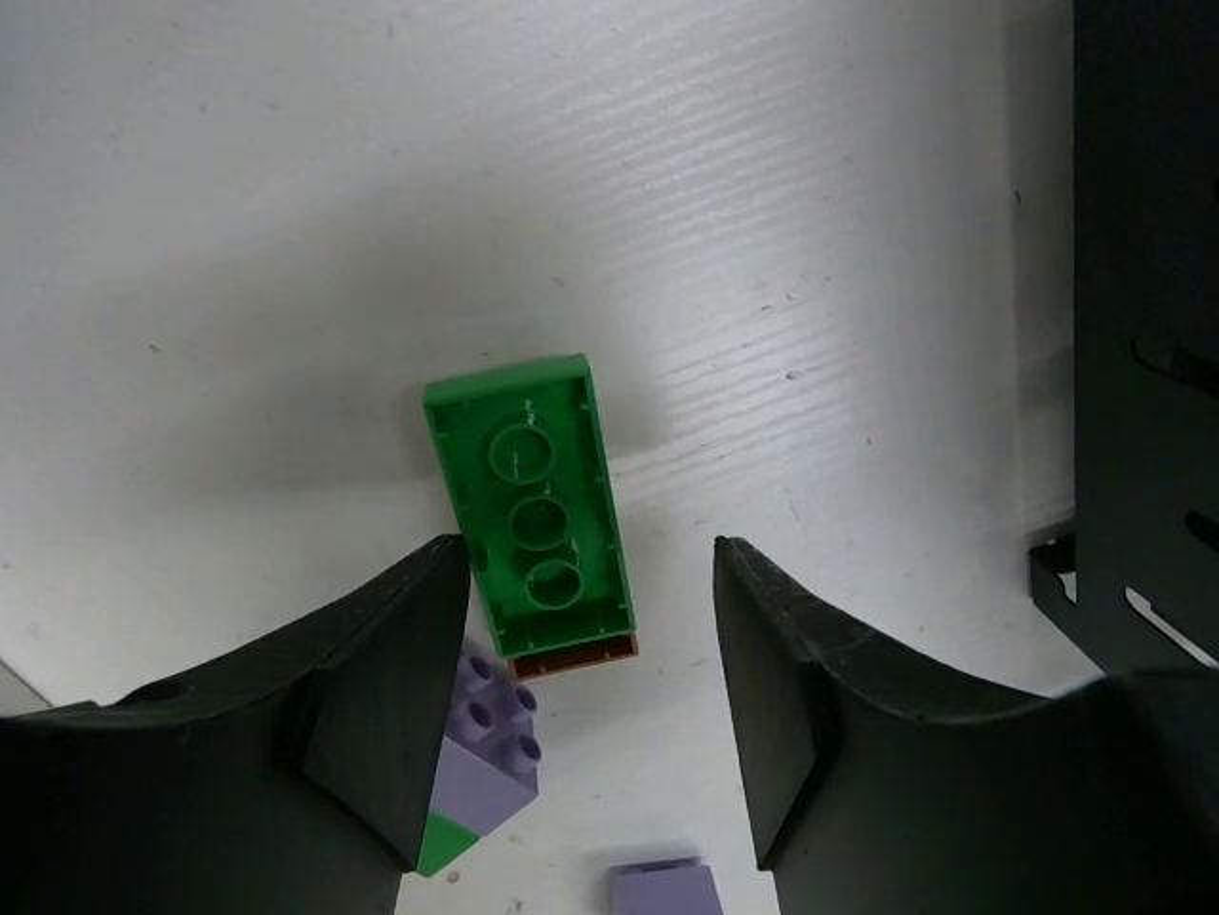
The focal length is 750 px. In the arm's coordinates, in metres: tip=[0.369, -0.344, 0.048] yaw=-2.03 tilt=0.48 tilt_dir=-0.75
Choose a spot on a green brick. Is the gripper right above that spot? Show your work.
Green brick: at (536, 517)
Where the gripper would land: (580, 525)
Offset right in the picture ≈ -0.008 m
Offset up in the picture ≈ 0.004 m
Picture right, in the arm's axes = (cos(yaw), sin(yaw)) = (cos(-2.03), sin(-2.03)) = (-0.443, -0.896)
Picture up, in the arm's axes = (-sin(yaw), cos(yaw)) = (0.896, -0.443)
Move = offset right × picture right + offset up × picture up = -0.008 × (-0.443, -0.896) + 0.004 × (0.896, -0.443) = (0.007, 0.005) m
Goal = tip + move = (0.369, -0.344) + (0.007, 0.005) = (0.376, -0.339) m
Length of the move = √(0.007² + 0.005²) = 0.009 m
Lined up (within 0.02 m)? 0.009 < 0.02, so yes
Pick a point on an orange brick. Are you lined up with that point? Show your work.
Orange brick: at (574, 660)
Where the gripper would land: (580, 525)
Offset right in the picture ≈ -0.002 m
Offset up in the picture ≈ -0.042 m
Picture right, in the arm's axes = (cos(yaw), sin(yaw)) = (cos(-2.03), sin(-2.03)) = (-0.443, -0.896)
Picture up, in the arm's axes = (-sin(yaw), cos(yaw)) = (0.896, -0.443)
Move = offset right × picture right + offset up × picture up = -0.002 × (-0.443, -0.896) + (-0.042) × (0.896, -0.443) = (-0.037, 0.020) m
Goal = tip + move = (0.369, -0.344) + (-0.037, 0.020) = (0.332, -0.324) m
Length of the move = √((-0.037)² + 0.020²) = 0.042 m
Lined up (within 0.02 m)? 0.042 ≥ 0.02, so no
